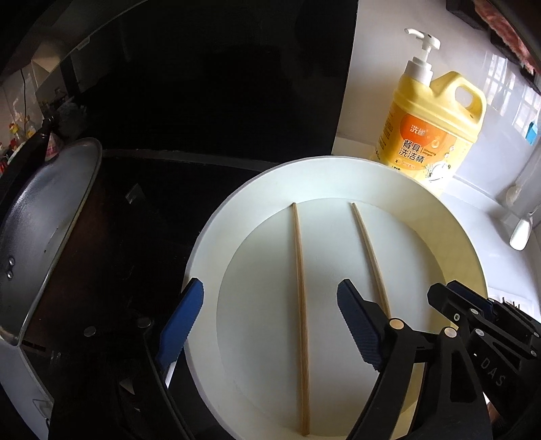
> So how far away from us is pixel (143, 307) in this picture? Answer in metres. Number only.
0.141
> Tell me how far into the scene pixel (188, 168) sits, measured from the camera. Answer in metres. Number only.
0.315
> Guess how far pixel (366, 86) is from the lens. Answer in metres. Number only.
0.235
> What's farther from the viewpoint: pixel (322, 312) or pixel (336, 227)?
pixel (336, 227)
